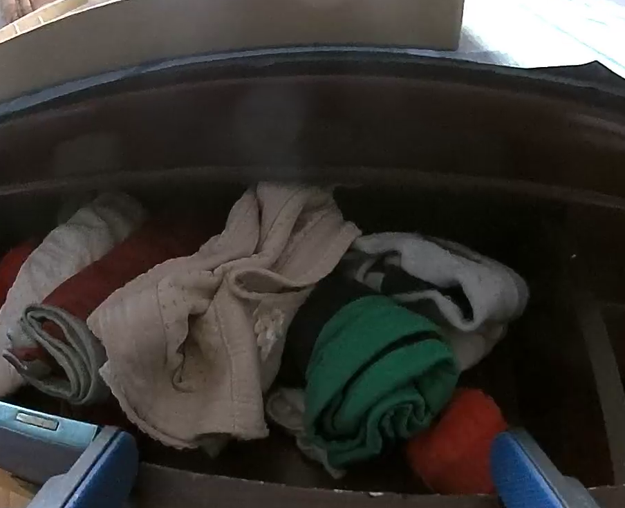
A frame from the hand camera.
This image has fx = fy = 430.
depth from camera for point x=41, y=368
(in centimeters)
16.0 cm
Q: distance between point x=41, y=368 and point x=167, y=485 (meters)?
0.101 m
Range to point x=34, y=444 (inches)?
4.3 in
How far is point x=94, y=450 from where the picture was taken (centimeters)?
8.8 cm
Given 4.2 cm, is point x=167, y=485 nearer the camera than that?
no
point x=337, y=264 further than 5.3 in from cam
yes
